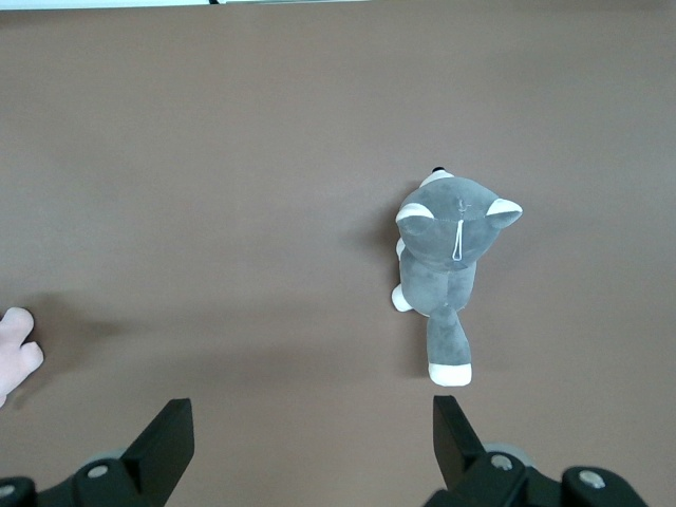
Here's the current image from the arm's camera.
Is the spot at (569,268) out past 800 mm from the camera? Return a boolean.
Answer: false
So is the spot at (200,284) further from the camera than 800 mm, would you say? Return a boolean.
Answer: false
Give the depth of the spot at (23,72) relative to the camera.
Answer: Its depth is about 587 mm.
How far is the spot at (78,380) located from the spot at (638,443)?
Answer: Just about 850 mm.
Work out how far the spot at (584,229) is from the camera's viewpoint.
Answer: 612 mm or so.
